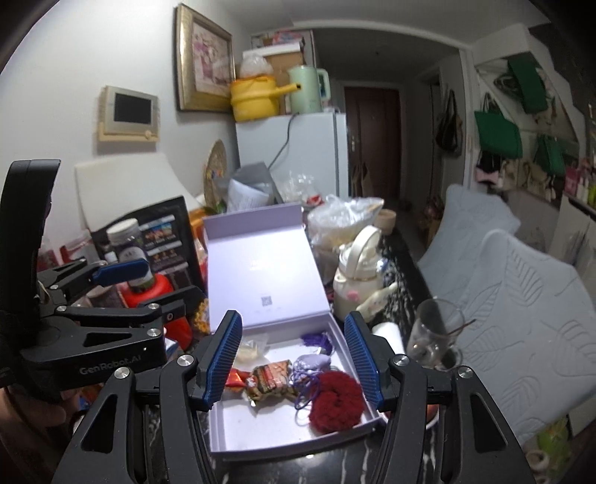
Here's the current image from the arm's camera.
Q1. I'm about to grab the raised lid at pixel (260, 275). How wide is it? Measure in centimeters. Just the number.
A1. 22.5

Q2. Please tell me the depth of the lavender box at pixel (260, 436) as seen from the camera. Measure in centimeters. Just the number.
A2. 25.7

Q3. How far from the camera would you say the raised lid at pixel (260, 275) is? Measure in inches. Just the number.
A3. 17.9

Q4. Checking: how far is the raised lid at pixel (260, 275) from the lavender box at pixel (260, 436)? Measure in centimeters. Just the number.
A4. 30.1

